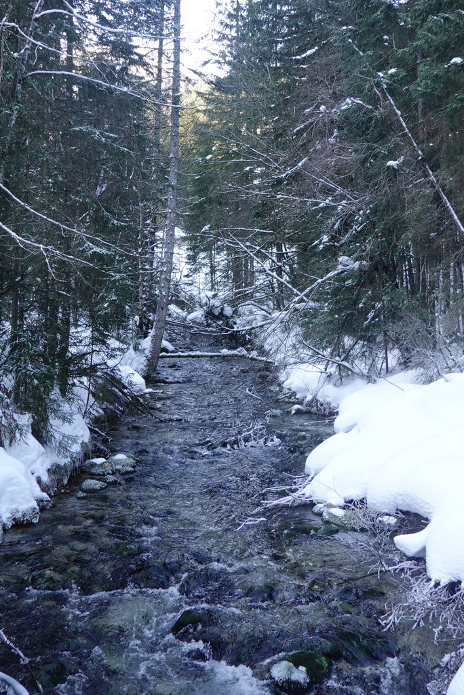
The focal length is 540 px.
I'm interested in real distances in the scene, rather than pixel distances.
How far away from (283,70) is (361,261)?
7.14m

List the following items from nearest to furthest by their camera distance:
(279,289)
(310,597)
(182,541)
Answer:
(310,597)
(182,541)
(279,289)

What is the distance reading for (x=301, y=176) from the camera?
13.3 metres

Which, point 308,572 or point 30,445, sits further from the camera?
point 30,445

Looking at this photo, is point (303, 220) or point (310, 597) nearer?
point (310, 597)

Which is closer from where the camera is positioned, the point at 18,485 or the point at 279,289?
the point at 18,485

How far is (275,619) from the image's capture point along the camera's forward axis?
578 cm

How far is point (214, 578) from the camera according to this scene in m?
6.47

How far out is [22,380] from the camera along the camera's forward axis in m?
8.18

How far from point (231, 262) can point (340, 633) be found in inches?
609

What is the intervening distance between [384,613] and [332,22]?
13959 mm

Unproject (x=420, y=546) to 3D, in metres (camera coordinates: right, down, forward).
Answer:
(1.91, 1.95, 6.06)

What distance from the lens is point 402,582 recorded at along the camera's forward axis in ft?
19.8

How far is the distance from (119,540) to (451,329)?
8675 mm

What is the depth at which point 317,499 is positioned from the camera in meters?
8.14

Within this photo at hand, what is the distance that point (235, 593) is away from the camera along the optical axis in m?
6.19

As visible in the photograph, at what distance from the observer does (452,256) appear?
40.8 ft

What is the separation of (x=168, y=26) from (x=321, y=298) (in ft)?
26.8

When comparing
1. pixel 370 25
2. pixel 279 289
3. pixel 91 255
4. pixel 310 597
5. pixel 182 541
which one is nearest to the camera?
pixel 310 597

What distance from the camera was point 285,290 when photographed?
14975 mm

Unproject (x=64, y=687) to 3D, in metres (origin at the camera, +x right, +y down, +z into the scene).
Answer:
(-1.36, 2.68, 4.91)

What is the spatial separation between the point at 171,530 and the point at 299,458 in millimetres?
3198

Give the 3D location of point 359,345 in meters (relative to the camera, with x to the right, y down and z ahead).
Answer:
(3.07, -0.15, 13.45)
